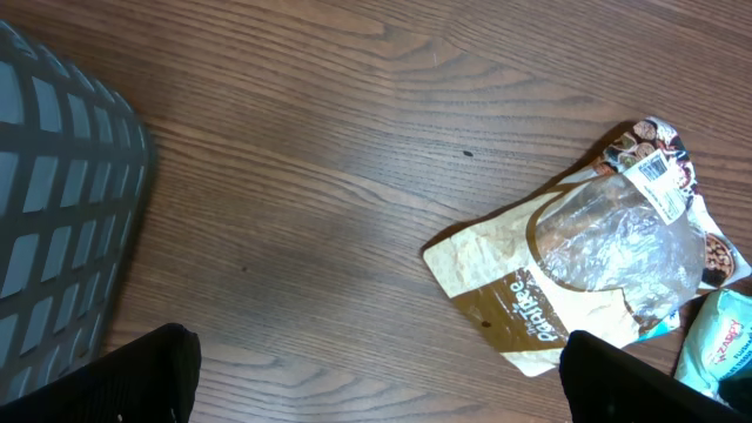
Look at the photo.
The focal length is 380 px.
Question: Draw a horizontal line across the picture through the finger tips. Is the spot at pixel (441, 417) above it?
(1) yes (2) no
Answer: (2) no

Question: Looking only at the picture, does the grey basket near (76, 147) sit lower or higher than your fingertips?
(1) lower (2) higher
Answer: (2) higher

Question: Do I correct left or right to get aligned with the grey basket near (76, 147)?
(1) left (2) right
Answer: (1) left

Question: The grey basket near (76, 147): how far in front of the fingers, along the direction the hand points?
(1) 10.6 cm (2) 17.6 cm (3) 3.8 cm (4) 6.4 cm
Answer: (1) 10.6 cm

